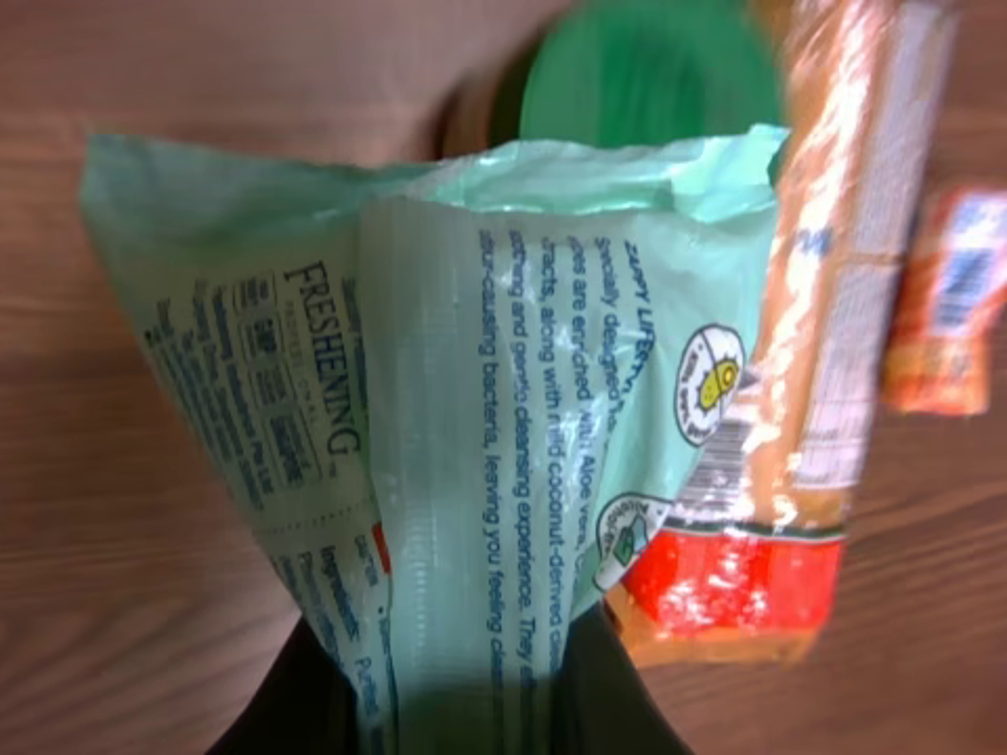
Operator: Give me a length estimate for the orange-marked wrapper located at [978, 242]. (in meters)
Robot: 0.073m
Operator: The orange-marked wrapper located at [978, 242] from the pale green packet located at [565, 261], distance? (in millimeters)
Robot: 224mm
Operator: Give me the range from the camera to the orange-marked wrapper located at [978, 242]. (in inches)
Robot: 8.6in
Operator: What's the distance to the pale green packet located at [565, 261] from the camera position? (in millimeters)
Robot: 66mm
